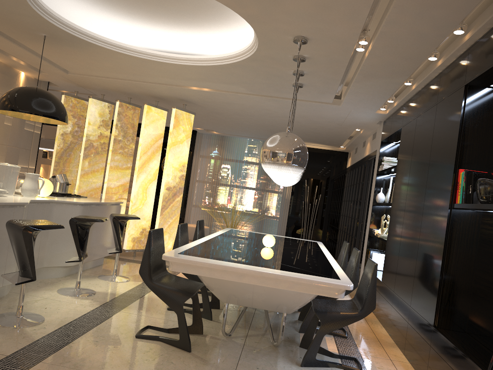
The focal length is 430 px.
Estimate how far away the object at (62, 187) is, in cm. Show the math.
Edges: (52, 183), (70, 184)
True size ≈ 23.6 cm
Size in the image = √((70 - 52)² + (184 - 183)²) = 18 px
Depth = focal length · true size / size in the image = 430 · 23.6 / 18 = 563.8 cm
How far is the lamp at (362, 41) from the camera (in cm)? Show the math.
Edges: (367, 31), (356, 51)
True size ≈ 20.2 cm
Size in the image = √((367 - 356)² + (51 - 31)²) = 23 px
Depth = focal length · true size / size in the image = 430 · 20.2 / 23 = 377.7 cm
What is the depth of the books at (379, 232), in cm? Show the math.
Edges: (372, 230), (387, 234)
True size ≈ 22.7 cm
Size in the image = √((387 - 372)² + (234 - 230)²) = 16 px
Depth = focal length · true size / size in the image = 430 · 22.7 / 16 = 610.1 cm
